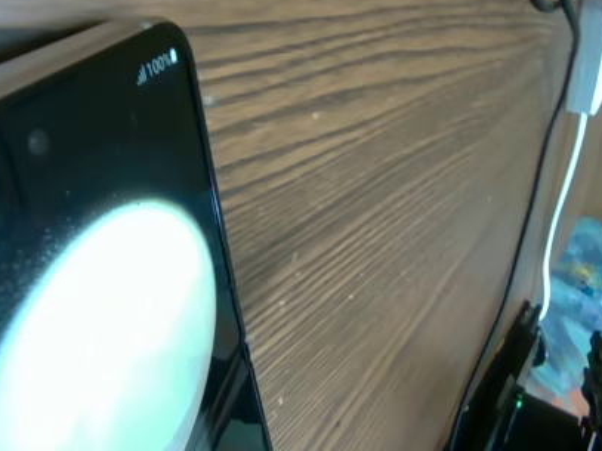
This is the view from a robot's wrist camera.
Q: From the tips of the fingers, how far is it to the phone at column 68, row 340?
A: 5.1 centimetres in a straight line.
